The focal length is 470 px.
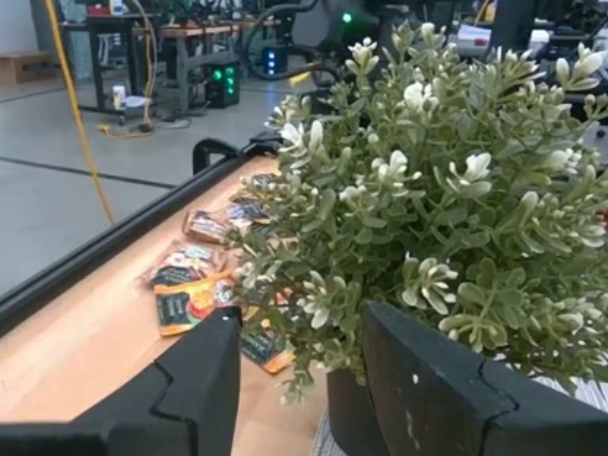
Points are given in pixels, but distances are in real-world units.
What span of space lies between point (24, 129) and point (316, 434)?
170.44 inches

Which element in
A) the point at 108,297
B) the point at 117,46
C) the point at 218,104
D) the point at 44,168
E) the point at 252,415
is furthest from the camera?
the point at 218,104

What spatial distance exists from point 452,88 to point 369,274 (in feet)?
0.245

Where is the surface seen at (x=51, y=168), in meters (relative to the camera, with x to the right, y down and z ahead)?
(-1.689, -0.398, 2.998)

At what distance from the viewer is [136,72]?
376.7 cm

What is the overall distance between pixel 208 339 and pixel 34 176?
10.746 feet

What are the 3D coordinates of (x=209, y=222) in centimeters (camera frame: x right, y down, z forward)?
(-10.8, -0.6, 52.7)

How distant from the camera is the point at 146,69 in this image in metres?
3.835

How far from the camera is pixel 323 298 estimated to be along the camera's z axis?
16.8cm

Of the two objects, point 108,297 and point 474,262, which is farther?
point 108,297

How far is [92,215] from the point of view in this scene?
239.6cm

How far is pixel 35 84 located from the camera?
16.827ft

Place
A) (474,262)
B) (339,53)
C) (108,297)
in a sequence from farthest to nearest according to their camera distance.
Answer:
(339,53), (108,297), (474,262)

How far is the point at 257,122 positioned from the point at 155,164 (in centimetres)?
128.2

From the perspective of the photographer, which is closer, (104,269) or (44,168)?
(104,269)

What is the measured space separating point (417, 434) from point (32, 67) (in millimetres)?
6202

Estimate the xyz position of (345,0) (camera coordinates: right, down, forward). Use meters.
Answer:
(0.038, -0.215, 0.454)

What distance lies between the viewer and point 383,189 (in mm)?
161

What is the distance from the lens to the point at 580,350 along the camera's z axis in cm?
18.1

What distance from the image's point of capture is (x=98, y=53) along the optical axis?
11.898ft

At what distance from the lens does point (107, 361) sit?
0.338 metres

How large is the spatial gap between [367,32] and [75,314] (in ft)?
1.263

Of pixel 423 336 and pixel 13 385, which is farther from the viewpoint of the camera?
pixel 13 385
